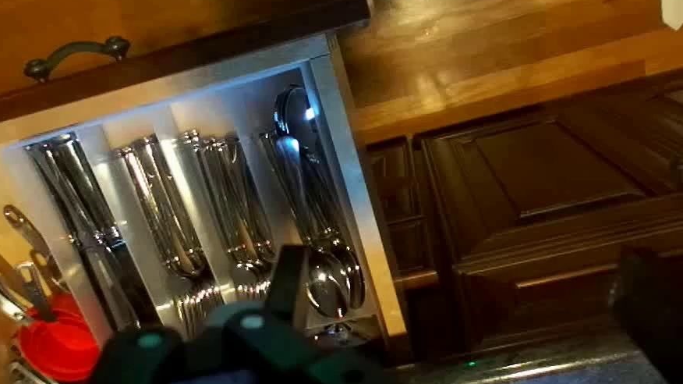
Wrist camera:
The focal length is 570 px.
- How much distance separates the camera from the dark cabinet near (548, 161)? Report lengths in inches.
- 33.3 inches
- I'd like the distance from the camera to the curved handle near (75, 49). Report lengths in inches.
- 19.8 inches
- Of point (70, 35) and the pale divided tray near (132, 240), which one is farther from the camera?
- Point (70, 35)
